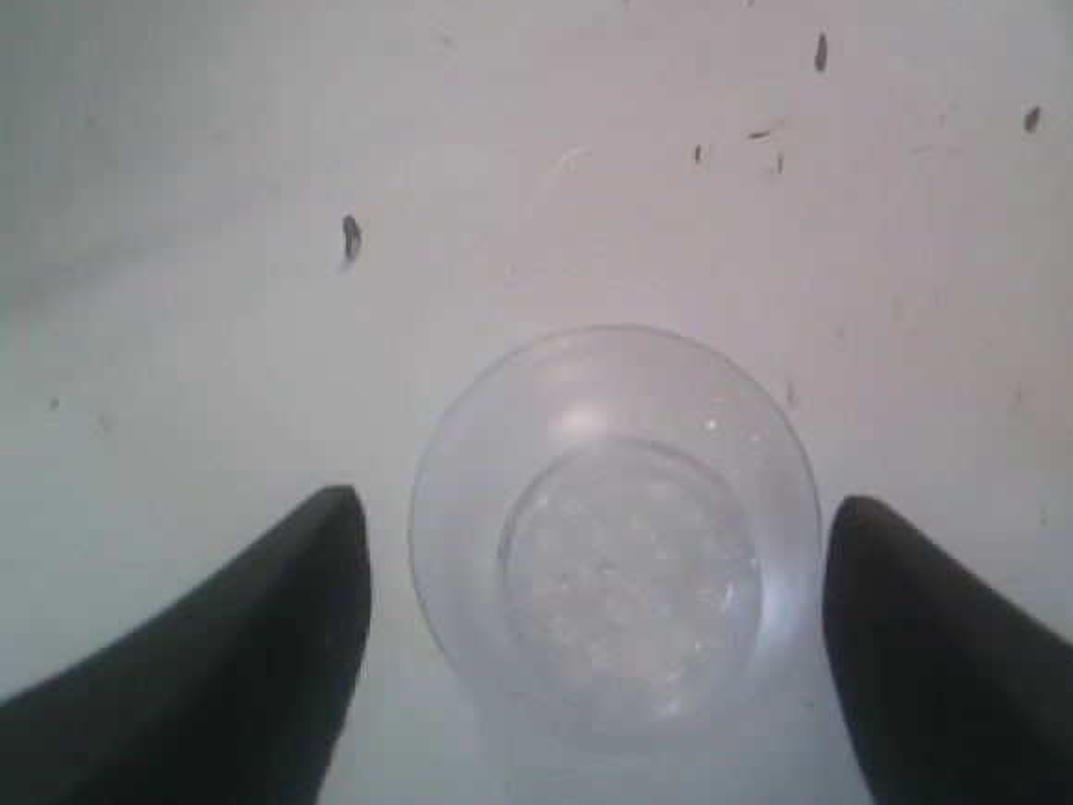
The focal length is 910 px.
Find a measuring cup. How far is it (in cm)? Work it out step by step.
Location: (613, 532)
Opposite edges: (542, 723), (691, 340)
Size in the image = √((691 - 542)² + (723 - 340)²) = 411 px
Actual size ≈ 9.2 cm
Depth = focal length × actual size / size in the image = 910 × 9.2 / 411 = 20.4 cm
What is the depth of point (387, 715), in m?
0.20
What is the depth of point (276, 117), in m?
0.21
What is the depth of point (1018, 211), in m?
0.21
